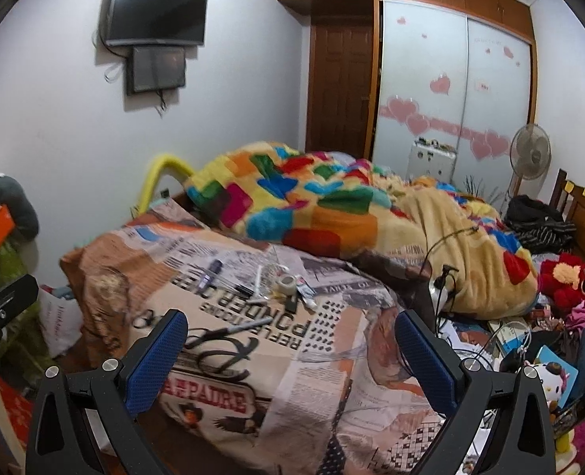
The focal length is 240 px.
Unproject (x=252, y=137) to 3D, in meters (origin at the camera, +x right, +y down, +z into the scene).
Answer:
(-0.375, -0.945, 2.140)

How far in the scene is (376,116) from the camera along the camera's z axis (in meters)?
1.89

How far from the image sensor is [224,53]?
1441mm

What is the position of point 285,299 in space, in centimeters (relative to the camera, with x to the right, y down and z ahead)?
(-1.5, 12.4, 47.6)

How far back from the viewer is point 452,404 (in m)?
0.06

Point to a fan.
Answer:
[530,153]

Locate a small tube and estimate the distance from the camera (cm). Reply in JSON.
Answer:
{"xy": [307, 293], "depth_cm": 47.5}

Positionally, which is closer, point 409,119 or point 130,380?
point 130,380

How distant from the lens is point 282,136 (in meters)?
2.62

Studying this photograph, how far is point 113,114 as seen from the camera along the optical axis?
92.9 cm

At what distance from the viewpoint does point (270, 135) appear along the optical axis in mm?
2399

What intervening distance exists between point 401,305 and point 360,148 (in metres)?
2.54

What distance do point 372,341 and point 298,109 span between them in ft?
9.71

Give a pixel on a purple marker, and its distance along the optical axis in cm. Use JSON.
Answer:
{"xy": [212, 268], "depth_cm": 51.3}

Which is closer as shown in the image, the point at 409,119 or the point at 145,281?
the point at 145,281

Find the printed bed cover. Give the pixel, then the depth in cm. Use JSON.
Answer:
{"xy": [226, 378], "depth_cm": 33.6}

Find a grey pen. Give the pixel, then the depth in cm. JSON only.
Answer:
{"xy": [234, 329], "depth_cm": 40.7}

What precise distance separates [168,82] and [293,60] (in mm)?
1790

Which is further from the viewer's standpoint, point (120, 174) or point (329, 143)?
point (329, 143)

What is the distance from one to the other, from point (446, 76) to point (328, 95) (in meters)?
1.48

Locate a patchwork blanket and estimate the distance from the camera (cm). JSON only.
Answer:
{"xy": [317, 204], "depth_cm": 68.7}

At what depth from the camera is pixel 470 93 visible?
1369mm

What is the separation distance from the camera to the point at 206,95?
4.862 feet
